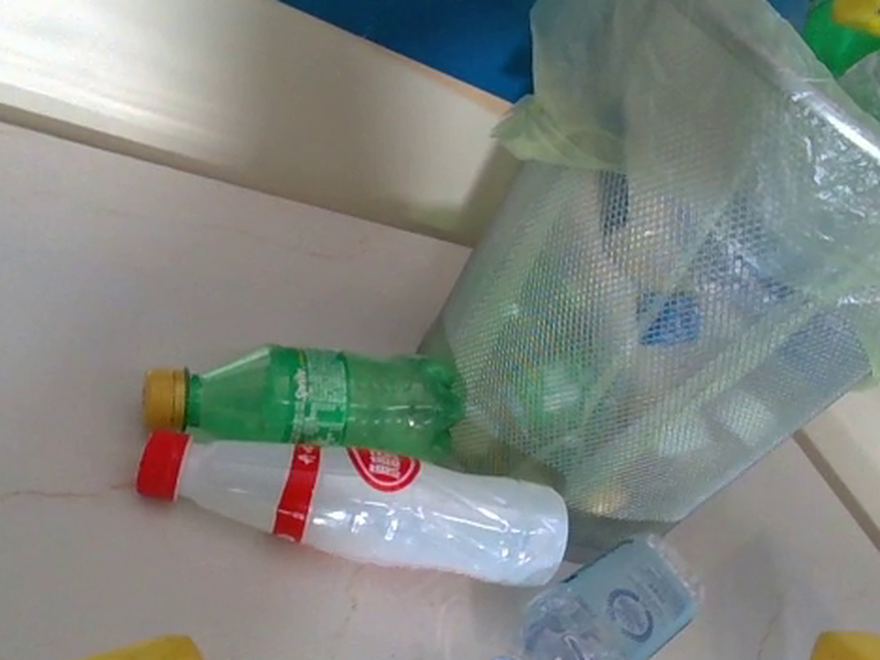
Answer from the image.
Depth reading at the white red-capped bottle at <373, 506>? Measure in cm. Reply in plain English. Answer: 34.0 cm.
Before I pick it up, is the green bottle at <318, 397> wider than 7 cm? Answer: no
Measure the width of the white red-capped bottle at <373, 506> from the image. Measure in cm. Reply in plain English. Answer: That'd be about 5.2 cm.
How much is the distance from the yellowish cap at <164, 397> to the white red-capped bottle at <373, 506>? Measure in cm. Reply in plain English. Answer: That's roughly 11.1 cm.
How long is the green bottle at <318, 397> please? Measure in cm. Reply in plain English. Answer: I'd put the green bottle at <318, 397> at 16.1 cm.
